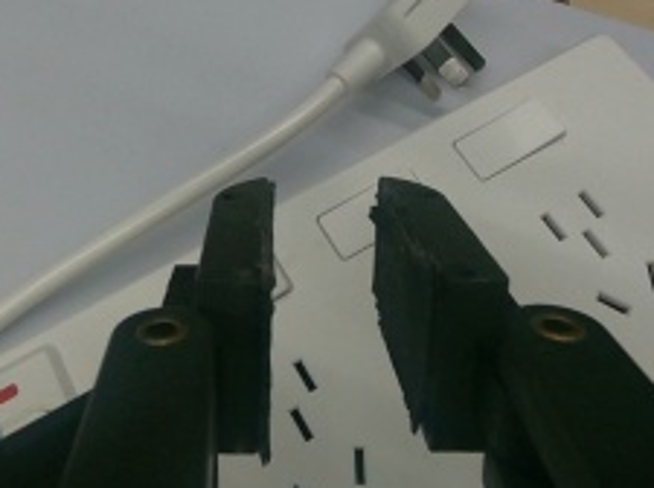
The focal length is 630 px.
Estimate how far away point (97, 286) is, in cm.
18.5
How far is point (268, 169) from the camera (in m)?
0.199
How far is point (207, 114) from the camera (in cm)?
20.8
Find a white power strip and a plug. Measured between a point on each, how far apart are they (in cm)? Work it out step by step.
White power strip: pixel (632, 230), depth: about 15.9 cm
Plug: pixel (414, 18), depth: about 17.8 cm
Offset in the image plane: about 7.8 cm
Depth offset = 17.8 - 15.9 = 1.9 cm
Distance = sqrt(offset in the image plane^2 + depth offset^2) = sqrt(7.8^2 + 1.9^2) = 8.0 cm
